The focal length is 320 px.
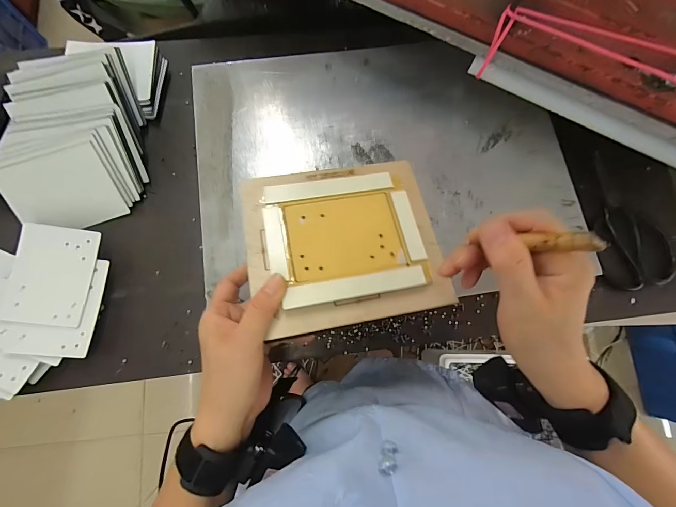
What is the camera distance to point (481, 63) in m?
0.336

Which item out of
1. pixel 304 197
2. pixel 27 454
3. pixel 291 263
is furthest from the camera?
pixel 27 454

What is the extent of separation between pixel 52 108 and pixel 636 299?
695 millimetres

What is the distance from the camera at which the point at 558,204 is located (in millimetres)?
369

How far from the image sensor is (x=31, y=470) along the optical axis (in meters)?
1.229

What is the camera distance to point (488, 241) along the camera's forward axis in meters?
0.207

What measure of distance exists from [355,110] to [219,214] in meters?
0.200

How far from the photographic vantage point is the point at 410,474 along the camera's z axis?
19.8 centimetres

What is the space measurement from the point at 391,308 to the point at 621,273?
29.6 cm

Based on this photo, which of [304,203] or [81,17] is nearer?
[304,203]

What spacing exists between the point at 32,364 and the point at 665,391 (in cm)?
183.7

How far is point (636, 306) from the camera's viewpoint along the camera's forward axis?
37.8 cm

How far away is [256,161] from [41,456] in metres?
1.621

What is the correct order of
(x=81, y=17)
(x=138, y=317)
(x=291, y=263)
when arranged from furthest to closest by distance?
(x=81, y=17) → (x=138, y=317) → (x=291, y=263)

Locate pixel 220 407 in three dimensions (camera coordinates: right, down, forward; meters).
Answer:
(-0.091, 0.119, 0.250)

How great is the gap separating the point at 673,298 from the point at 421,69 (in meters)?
0.403

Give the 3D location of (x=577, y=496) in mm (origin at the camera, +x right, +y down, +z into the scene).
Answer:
(127, 129, 172)

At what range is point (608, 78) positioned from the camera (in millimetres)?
301

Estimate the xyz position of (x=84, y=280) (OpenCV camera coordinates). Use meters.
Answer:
(-0.267, 0.029, 0.342)

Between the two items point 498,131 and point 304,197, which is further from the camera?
point 498,131

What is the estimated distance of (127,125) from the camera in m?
0.363

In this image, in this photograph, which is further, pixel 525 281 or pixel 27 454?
pixel 27 454

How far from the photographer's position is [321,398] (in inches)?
15.21
